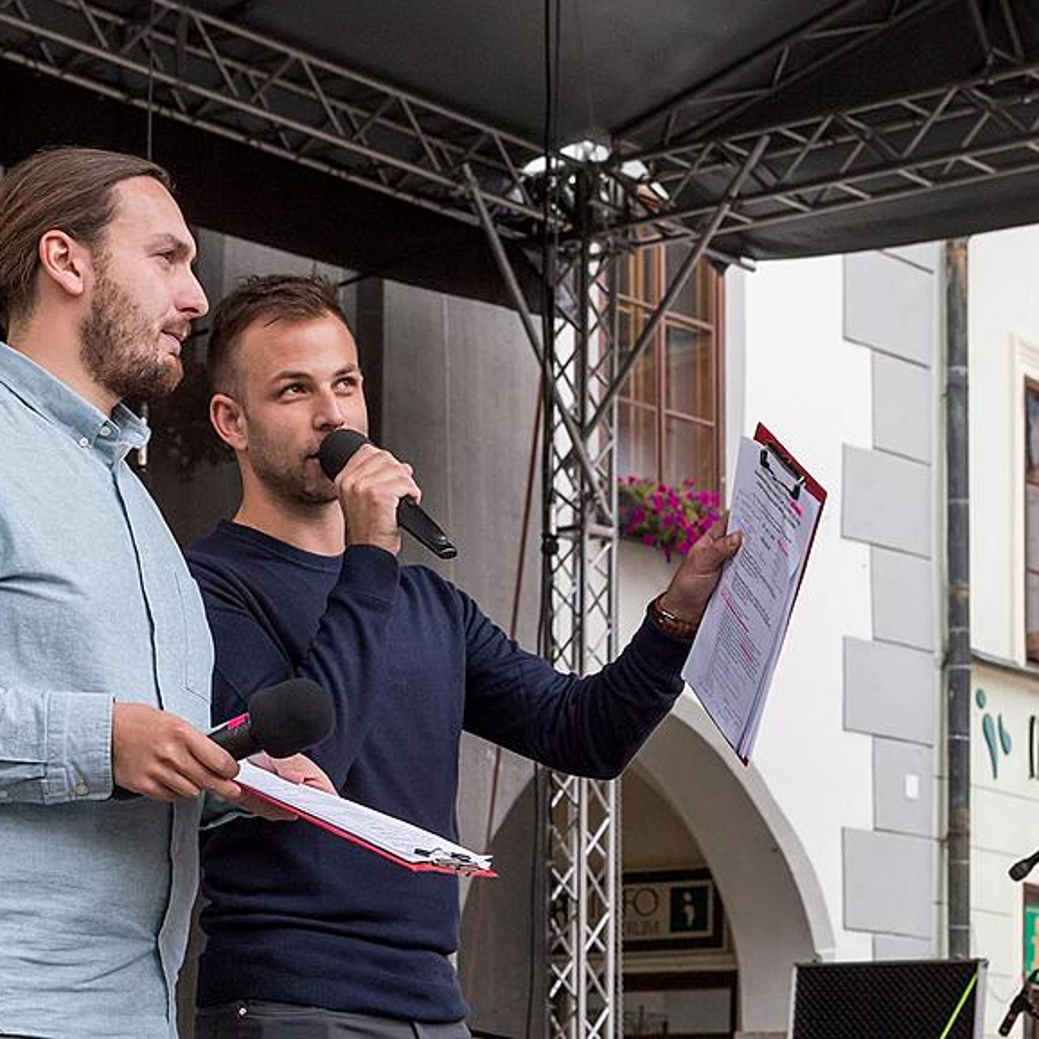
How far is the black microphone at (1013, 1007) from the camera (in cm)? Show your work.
Edge pixels: (1029, 989), (998, 1034)
Actual span parallel to the image plane ≈ 18.7 cm
Span in the image = √((1029 − 998)² + (1034 − 989)²) = 55 px
Focal length ≈ 2270 px
Distance = focal length × actual span / span in the image = 2270 × 18.7 / 55 = 771.8 cm
